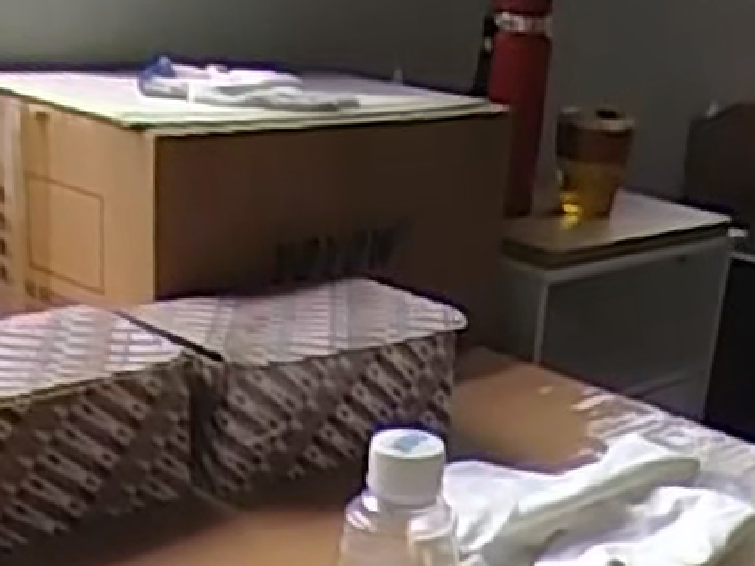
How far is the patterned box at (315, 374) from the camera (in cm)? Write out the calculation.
Edges: (124, 314), (445, 436)
True size ≈ 27.0 cm
Size in the image = √((445 - 124)² + (436 - 314)²) = 343 px
Focal length ≈ 1360 px
Distance from the camera = focal length × true size / size in the image = 1360 × 27.0 / 343 = 107.1 cm
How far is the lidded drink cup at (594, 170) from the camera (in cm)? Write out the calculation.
Edges: (594, 107), (594, 219)
True size ≈ 12.8 cm
Size in the image = 219 - 107 = 112 px
Distance from the camera = focal length × true size / size in the image = 1360 × 12.8 / 112 = 155.4 cm
